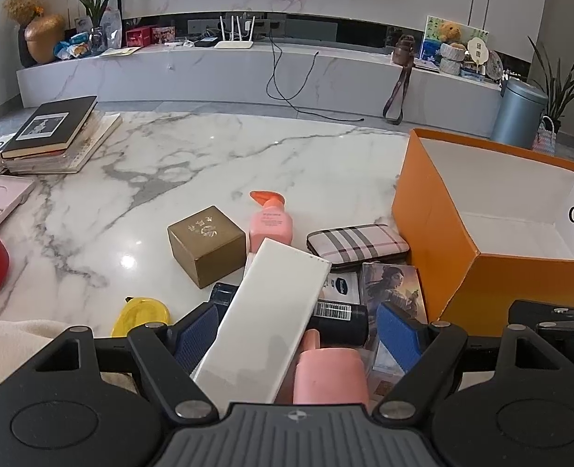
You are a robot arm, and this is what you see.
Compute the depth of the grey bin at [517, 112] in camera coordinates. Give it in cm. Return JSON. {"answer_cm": 136.2}
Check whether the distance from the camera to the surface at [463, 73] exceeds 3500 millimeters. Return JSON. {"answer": false}
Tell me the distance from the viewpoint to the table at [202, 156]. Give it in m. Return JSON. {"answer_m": 0.514}
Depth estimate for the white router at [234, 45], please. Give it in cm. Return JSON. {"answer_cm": 160.3}
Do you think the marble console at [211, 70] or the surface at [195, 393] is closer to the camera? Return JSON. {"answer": "surface at [195, 393]"}
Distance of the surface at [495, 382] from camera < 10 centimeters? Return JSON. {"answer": true}
